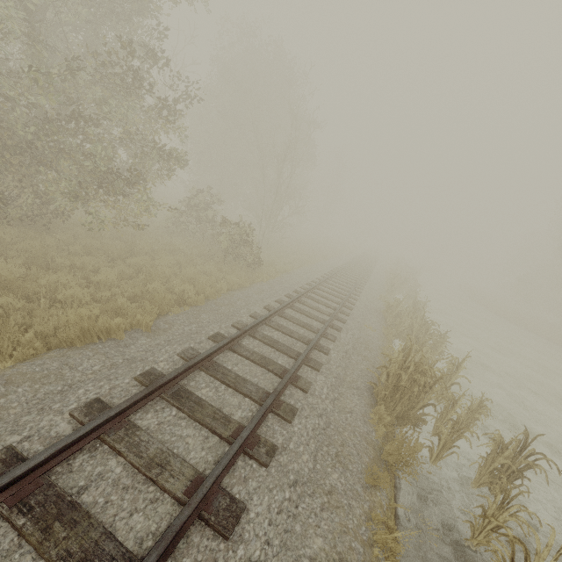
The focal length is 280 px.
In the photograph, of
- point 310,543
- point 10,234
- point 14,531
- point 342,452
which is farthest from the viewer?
point 10,234

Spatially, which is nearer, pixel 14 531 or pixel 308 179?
pixel 14 531

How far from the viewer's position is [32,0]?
7805 millimetres

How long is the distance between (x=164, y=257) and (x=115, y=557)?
1010 centimetres

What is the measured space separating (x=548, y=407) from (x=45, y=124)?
68.5 feet

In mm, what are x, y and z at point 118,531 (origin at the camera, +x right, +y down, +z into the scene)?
(-1563, 2419, 2711)

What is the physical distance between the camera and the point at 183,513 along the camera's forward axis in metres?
2.82

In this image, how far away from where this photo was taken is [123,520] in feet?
9.20

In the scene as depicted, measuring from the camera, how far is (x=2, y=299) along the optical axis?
5.72 m

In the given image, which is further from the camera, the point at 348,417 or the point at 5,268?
the point at 5,268

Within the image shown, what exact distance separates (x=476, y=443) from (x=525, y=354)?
54.0 feet

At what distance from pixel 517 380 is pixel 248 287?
13.8 metres

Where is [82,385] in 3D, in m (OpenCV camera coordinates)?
(-3.00, 1.57, 4.24)

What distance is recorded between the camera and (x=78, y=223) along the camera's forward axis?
11344 millimetres

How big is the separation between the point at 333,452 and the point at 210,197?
602 inches

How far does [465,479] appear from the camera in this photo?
6.08 meters

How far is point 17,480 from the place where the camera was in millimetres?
2727

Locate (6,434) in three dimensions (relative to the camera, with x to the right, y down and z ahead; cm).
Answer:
(-312, 174, 319)

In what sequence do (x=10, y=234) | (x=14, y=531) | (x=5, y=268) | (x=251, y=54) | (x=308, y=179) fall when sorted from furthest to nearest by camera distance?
(x=308, y=179), (x=251, y=54), (x=10, y=234), (x=5, y=268), (x=14, y=531)

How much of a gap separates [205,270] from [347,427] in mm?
8185

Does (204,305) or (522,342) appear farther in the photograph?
(522,342)

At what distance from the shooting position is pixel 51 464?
2982 mm
